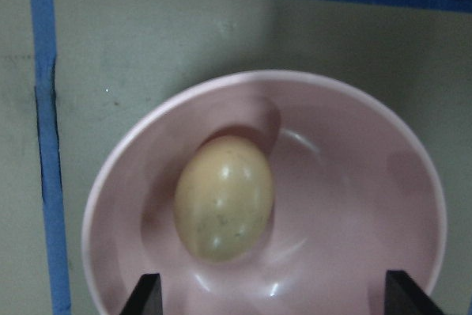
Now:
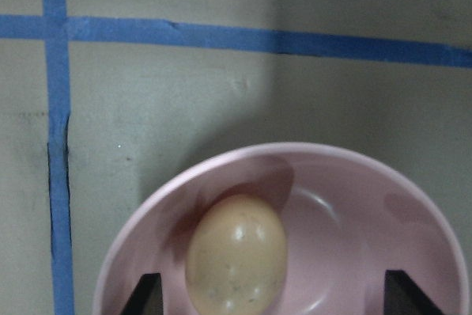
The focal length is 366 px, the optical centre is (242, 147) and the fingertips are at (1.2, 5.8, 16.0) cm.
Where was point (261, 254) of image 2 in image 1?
[247, 190]
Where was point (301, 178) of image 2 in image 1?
[289, 120]
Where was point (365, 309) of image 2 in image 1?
[350, 252]
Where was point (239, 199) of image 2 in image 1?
[227, 139]
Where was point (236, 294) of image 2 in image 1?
[223, 229]
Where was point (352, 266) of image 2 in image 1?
[337, 209]
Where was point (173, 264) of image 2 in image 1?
[162, 206]
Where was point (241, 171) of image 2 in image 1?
[228, 108]
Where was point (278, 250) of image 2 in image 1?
[264, 187]
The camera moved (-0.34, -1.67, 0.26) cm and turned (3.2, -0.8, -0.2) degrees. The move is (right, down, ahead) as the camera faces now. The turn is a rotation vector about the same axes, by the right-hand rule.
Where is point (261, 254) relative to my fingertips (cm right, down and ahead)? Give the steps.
Same point in image 1: (247, 190)
Lens distortion: small
Without the rotation = (247, 190) rotated by (-3.2, 0.8, 0.2) degrees = (252, 211)
Parallax in y = 211 - 254 = -43 px
Pixels from centre = 211 - 147 = 64 px
Depth = (focal length · move down - pixels from centre · move ahead) / parallax = (366 · (-1.67) - 64 · 0.26) / (-43) = (-611.22 - 16.64) / (-43) = -627.86 / (-43) = 14.6 cm
Right of the camera = (x - centre x) · depth / focal length = (261 - 242) · 14.6 / 366 = 0.8 cm
Down from the camera = (y - centre y) · depth / focal length = (254 - 147) · 14.6 / 366 = 4.3 cm
Offset = (right, down, depth) - fingertips = (0.8, 4.3, 14.6) - (1.2, 5.8, 16.0) = (-0.4, -1.5, -1.4) cm
If I closed now, would that point be between the fingertips? maybe
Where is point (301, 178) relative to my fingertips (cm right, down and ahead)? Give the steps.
Same point in image 1: (289, 120)
Lens distortion: small
Without the rotation = (289, 120) rotated by (-3.2, 0.8, 0.2) degrees = (294, 141)
Parallax in y = 141 - 178 = -37 px
Pixels from centre = 141 - 147 = -6 px
Depth = (focal length · move down - pixels from centre · move ahead) / parallax = (366 · (-1.67) - (-6) · 0.26) / (-37) = (-611.22 - (-1.56)) / (-37) = -609.66 / (-37) = 16.5 cm
Right of the camera = (x - centre x) · depth / focal length = (301 - 242) · 16.5 / 366 = 2.7 cm
Down from the camera = (y - centre y) · depth / focal length = (178 - 147) · 16.5 / 366 = 1.4 cm
Offset = (right, down, depth) - fingertips = (2.7, 1.4, 16.5) - (1.2, 5.8, 16.0) = (1.5, -4.4, 0.5) cm
If I closed now, would that point be between the fingertips? no
